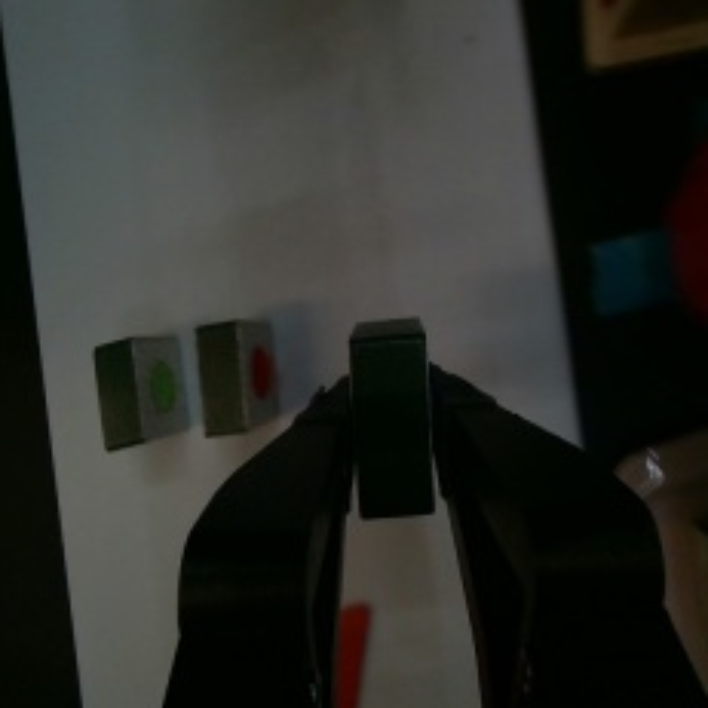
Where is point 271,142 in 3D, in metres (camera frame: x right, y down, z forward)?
(-0.040, -0.077, 0.231)

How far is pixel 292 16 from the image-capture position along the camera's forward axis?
22.7 cm

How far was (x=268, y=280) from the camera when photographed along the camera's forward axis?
0.23 m

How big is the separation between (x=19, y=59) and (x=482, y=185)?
0.828 feet

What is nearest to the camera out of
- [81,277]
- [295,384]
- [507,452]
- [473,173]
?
[507,452]

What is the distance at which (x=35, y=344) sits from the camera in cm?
26.4

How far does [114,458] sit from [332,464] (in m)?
0.20

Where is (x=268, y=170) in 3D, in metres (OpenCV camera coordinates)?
(-0.041, -0.067, 0.232)

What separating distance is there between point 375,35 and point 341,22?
1.7 centimetres

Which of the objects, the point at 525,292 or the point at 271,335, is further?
the point at 271,335

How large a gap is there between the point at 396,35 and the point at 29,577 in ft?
0.95

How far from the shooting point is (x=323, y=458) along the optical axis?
0.10m

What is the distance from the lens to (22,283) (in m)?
0.27

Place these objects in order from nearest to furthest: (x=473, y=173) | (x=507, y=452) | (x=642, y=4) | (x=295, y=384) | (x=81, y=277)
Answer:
(x=507, y=452), (x=642, y=4), (x=473, y=173), (x=295, y=384), (x=81, y=277)

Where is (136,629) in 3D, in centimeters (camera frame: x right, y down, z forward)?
(-11.4, 10.8, 25.5)

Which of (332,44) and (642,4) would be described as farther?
(332,44)

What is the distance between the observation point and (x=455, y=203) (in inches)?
8.41

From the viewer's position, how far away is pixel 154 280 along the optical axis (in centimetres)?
24.7

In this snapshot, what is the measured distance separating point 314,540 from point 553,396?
0.520 feet

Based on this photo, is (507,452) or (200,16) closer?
(507,452)

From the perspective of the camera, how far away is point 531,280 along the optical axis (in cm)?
20.8

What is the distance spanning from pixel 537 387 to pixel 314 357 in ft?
0.34

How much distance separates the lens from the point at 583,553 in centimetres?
7.0
